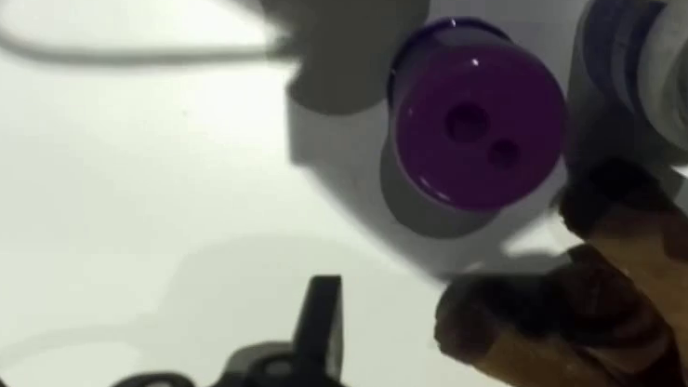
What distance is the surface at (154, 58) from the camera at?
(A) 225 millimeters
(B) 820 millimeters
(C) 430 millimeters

A

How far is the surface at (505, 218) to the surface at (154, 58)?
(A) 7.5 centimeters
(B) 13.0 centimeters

B

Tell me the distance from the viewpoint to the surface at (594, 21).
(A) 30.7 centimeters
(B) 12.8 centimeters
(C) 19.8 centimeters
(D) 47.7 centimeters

C

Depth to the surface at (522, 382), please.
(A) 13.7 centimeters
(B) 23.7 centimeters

B

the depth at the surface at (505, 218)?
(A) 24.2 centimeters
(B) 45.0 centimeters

A

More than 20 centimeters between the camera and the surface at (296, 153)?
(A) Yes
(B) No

A

